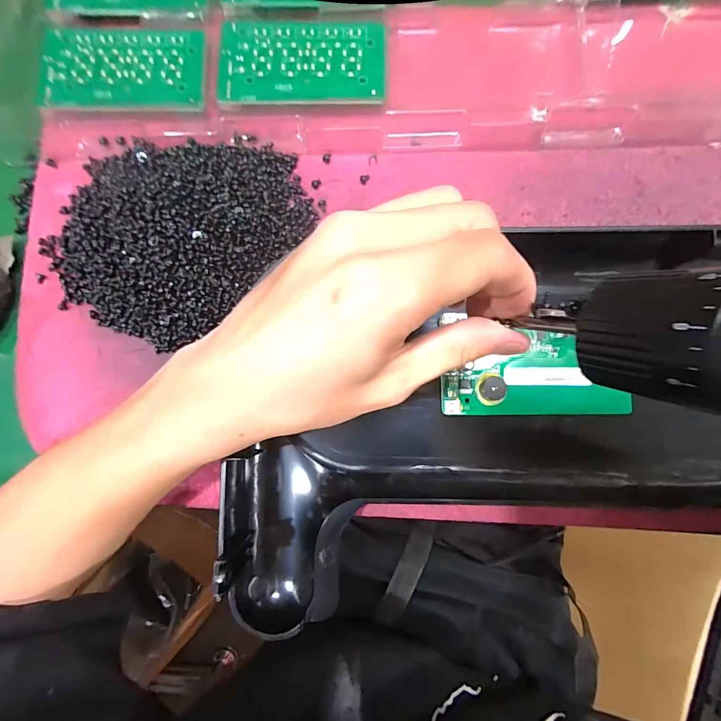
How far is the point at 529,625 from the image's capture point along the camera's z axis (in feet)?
1.16

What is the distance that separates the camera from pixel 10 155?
0.817 feet

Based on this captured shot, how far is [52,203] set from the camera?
24.0 cm

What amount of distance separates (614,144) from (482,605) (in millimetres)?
397

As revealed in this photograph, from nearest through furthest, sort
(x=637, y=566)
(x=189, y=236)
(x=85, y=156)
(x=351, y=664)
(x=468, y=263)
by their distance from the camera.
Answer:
(x=468, y=263) < (x=189, y=236) < (x=85, y=156) < (x=351, y=664) < (x=637, y=566)

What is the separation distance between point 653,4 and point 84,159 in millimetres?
386

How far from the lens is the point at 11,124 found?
0.24 meters

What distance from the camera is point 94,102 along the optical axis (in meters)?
0.24

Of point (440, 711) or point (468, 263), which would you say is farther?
point (440, 711)

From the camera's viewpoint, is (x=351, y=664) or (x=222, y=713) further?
(x=351, y=664)

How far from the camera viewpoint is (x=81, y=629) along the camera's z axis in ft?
0.68

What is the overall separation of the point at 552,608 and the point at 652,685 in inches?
9.16

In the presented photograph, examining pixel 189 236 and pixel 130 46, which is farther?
pixel 130 46

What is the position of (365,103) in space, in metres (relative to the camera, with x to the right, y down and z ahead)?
(0.003, -0.161, 0.242)

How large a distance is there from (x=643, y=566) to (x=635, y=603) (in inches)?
1.90

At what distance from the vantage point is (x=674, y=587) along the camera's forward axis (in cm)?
44.7

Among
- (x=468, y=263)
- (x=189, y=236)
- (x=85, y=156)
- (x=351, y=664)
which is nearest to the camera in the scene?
(x=468, y=263)

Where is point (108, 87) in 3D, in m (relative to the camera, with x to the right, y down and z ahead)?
(-0.160, -0.172, 0.240)

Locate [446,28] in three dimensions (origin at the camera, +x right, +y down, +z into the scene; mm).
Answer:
(56, -217, 253)

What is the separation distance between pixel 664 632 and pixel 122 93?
2.457 ft

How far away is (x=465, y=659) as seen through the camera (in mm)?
321

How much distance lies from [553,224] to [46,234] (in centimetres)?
32.1

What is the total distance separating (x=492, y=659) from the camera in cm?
32.5
